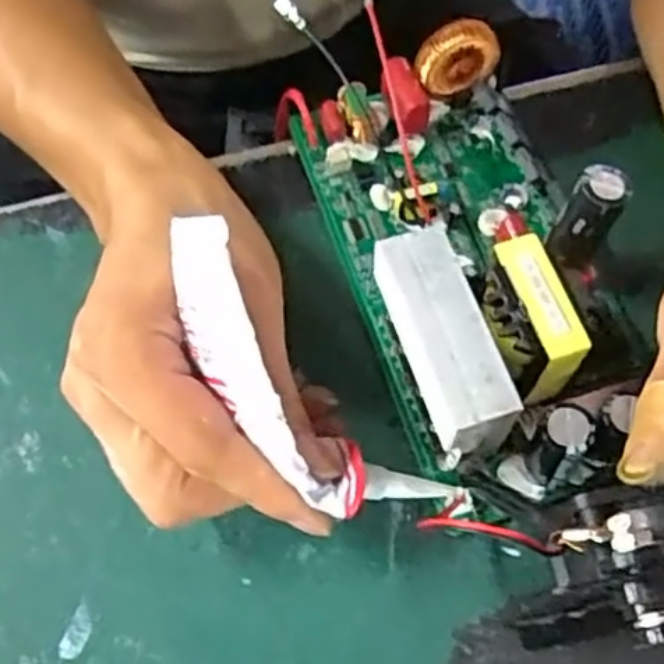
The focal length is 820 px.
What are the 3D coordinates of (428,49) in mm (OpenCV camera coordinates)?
(40, -115, 335)

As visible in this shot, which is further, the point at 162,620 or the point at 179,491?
the point at 162,620

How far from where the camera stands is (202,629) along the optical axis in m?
0.27

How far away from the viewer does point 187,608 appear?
276mm

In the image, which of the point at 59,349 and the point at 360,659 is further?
the point at 59,349

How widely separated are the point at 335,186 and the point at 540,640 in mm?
190

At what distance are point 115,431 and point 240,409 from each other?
0.04 metres

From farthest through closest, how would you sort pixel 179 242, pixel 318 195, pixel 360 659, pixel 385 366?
pixel 318 195, pixel 385 366, pixel 360 659, pixel 179 242

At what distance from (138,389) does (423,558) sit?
0.12 metres

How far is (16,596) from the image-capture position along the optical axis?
10.96 inches

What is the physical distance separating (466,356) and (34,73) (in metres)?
0.19

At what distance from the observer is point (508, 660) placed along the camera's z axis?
0.880 feet

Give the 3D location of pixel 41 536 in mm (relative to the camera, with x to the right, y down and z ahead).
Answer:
(-100, 70, 287)

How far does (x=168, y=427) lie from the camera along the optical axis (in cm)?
23.6

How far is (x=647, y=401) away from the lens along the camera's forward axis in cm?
22.9

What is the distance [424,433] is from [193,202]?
0.12 m

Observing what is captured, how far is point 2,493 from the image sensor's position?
0.959 ft

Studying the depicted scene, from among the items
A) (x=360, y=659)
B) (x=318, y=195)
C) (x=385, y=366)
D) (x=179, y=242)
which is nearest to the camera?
(x=179, y=242)

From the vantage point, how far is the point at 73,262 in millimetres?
330

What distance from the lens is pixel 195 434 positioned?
237 mm

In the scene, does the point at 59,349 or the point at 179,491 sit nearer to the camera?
the point at 179,491

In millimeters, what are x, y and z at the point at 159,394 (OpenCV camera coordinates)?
(-49, 18, 236)

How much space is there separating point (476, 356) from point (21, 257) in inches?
7.47
